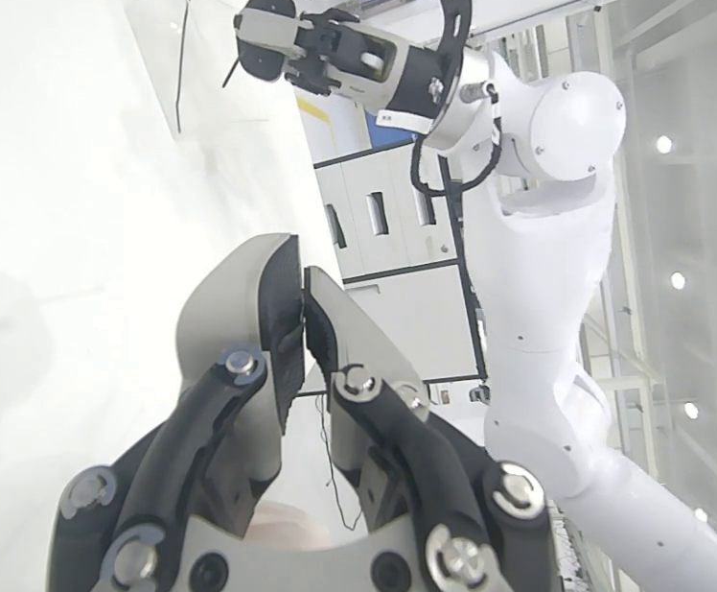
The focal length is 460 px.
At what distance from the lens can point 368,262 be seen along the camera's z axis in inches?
49.13

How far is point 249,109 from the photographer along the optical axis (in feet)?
1.446

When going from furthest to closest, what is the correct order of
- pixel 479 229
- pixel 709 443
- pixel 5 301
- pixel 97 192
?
pixel 709 443, pixel 479 229, pixel 97 192, pixel 5 301

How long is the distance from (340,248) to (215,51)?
86.3cm

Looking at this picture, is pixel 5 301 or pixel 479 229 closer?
pixel 5 301

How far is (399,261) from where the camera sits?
1.242m

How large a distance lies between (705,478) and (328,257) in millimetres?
5761

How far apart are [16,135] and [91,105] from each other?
0.059 m

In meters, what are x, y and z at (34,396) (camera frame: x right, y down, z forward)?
(-0.128, 0.040, 0.157)

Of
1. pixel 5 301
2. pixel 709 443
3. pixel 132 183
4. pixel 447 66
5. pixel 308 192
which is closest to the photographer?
pixel 5 301

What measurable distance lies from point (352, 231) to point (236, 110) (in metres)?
0.816

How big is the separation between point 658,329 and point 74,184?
5900mm

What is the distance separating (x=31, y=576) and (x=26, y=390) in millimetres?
65

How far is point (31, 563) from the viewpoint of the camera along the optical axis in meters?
0.148

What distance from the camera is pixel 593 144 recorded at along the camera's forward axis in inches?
12.63

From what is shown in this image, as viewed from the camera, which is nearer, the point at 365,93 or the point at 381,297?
the point at 365,93

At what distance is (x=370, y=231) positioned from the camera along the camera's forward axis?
1.211 m

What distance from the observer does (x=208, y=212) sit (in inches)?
12.50

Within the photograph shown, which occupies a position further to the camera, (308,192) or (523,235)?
(308,192)

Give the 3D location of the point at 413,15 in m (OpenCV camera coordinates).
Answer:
(0.471, -2.446, 3.658)

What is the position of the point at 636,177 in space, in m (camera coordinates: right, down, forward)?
(2.847, -1.258, 4.793)

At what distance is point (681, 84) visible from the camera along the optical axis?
402.9 centimetres

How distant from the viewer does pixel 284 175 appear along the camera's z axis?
20.31 inches
